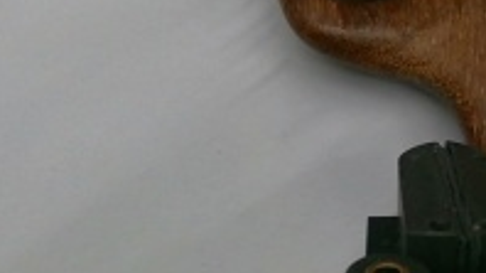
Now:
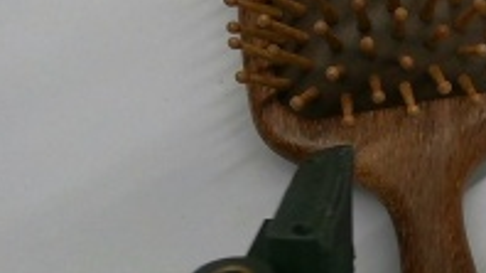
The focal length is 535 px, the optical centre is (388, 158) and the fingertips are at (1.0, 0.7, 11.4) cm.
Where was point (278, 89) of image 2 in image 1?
out of view
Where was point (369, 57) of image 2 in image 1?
out of view
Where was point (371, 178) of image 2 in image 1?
[431, 67]
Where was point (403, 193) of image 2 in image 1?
[472, 80]
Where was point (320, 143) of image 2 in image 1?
[367, 31]
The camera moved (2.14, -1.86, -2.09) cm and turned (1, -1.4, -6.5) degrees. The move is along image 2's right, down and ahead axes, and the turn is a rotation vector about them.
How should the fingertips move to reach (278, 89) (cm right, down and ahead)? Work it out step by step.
Same point in image 1: out of view, so can't triangulate
Depth ≈ 12.0 cm
Right of the camera = (x - centre x) × depth / focal length = (278 - 388) × 12.0 / 535 = -2.5 cm
Down from the camera = (y - centre y) × depth / focal length = (89 - 158) × 12.0 / 535 = -1.5 cm
Offset = (right, down, depth) - fingertips = (-2.5, -1.5, 12.0) - (1.0, 0.7, 11.4) = (-3.5, -2.2, 0.6) cm
Between the fingers? no
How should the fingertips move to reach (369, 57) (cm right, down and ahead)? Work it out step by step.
Same point in image 1: out of view, so can't triangulate
Depth ≈ 11.6 cm
Right of the camera = (x - centre x) × depth / focal length = (369 - 388) × 11.6 / 535 = -0.4 cm
Down from the camera = (y - centre y) × depth / focal length = (57 - 158) × 11.6 / 535 = -2.2 cm
Offset = (right, down, depth) - fingertips = (-0.4, -2.2, 11.6) - (1.0, 0.7, 11.4) = (-1.4, -2.9, 0.2) cm
Between the fingers? no
